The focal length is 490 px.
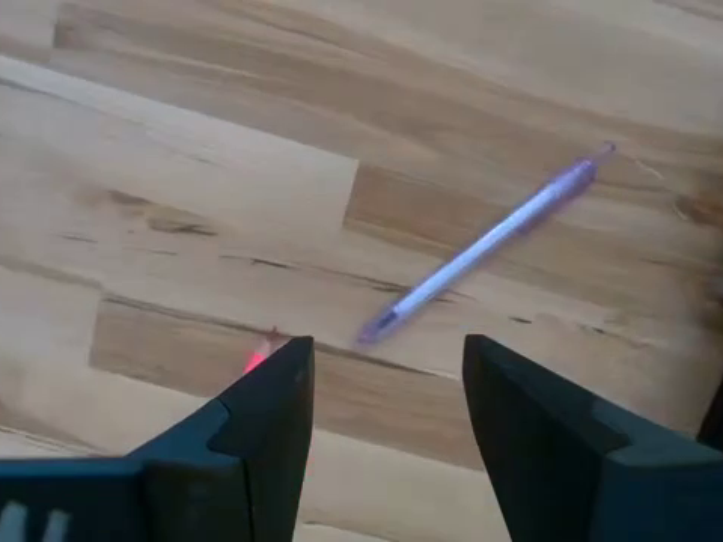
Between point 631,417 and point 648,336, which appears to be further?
point 648,336

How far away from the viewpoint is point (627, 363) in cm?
24.3

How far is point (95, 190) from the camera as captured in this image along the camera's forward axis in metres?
0.22

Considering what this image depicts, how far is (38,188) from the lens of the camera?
221 millimetres

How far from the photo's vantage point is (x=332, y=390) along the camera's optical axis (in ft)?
0.79

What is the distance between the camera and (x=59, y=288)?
9.03 inches

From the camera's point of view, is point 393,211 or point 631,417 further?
point 393,211

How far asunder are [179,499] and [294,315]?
19.5cm

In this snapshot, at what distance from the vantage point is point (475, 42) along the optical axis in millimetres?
214

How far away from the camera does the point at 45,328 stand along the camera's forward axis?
9.17 inches

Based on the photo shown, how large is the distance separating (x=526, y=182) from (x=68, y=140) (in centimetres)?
21.0

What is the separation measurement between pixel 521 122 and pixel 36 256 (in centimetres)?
23.4

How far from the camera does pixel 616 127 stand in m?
0.22

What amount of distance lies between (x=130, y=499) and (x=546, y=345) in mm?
232

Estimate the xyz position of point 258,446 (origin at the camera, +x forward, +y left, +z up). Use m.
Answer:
(0.062, 0.013, -0.022)

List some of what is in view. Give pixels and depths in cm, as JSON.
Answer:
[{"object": "slim pale stick", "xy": [490, 244], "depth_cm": 23.0}]

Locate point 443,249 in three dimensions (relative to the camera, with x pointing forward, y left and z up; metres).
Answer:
(0.230, -0.038, 0.010)

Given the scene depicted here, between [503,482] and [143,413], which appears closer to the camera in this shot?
[503,482]
